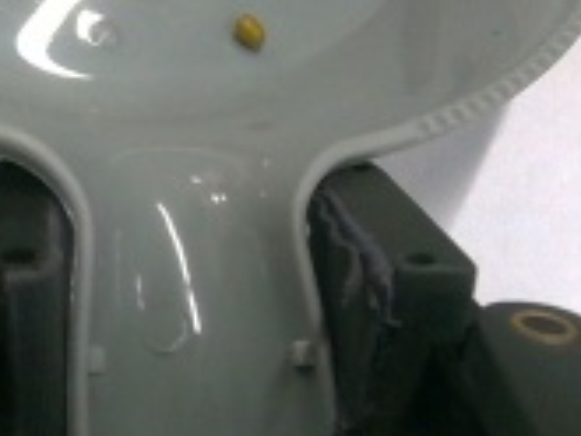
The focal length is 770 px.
### Please report the distance between the lens and the spot at pixel (237,402). Use mm.
Close to 83 mm.

### Give me the range from the camera to the spot at pixel (205,321). Use mm.
Close to 87 mm.

### Does the spot at pixel (477,254) sit beyond the 90 mm mark from the camera?
Yep.

### How far is the spot at pixel (198,202) from where the picture was taken, in mm?
Roughly 95 mm.

### How far does the spot at pixel (110,145) lie from the point of view of this shot, in mm?
Its depth is about 101 mm.

### depth from camera for the spot at pixel (339,149)
Use mm.
Estimated at 101 mm.

